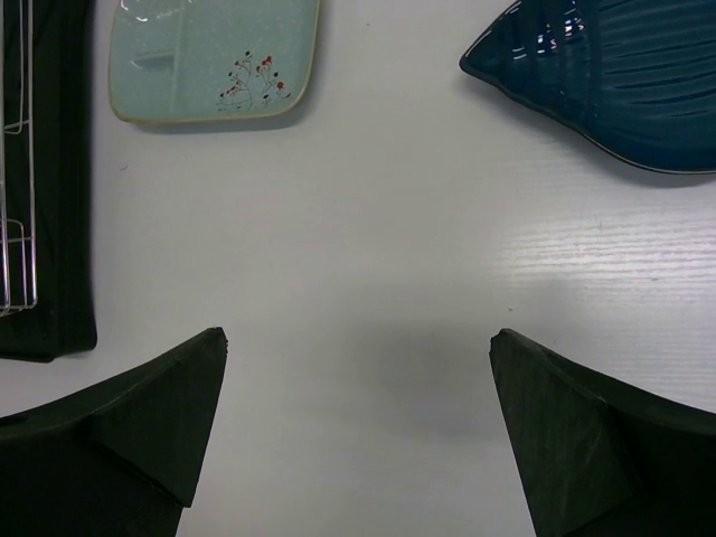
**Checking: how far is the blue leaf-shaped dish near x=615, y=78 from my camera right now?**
0.251 metres.

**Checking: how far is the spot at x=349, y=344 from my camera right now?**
0.335 metres.

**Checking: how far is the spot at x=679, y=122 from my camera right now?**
0.239 metres.

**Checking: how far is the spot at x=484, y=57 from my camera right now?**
0.273 metres.

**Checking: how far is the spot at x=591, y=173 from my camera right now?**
0.274 metres.

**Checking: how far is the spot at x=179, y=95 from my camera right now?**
0.388 metres.

